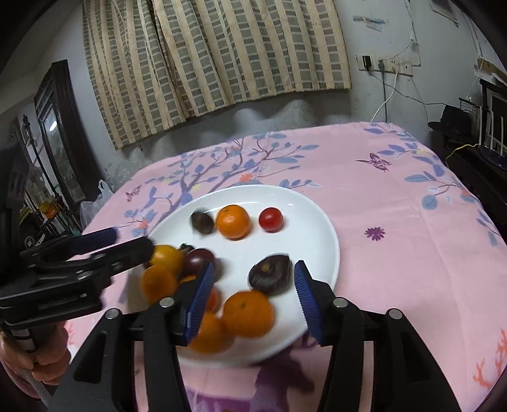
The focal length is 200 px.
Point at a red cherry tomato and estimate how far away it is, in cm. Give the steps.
Location: (270, 219)
Endpoints: (265, 208), (276, 231)
Span in the image = sqrt((276 - 265)^2 + (231 - 208)^2) = 25 px
Physical span ≈ 3.2 cm
Distance = focal length * physical span / span in the image = 200 * 3.2 / 25 = 25.6 cm
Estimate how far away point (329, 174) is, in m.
0.33
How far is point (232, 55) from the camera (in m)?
0.68
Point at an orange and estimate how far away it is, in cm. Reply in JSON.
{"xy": [249, 314], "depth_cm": 13.9}
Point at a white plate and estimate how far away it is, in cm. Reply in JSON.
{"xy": [320, 234], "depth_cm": 20.4}
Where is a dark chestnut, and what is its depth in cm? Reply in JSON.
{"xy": [270, 274], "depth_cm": 17.3}
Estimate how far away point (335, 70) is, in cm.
60.1
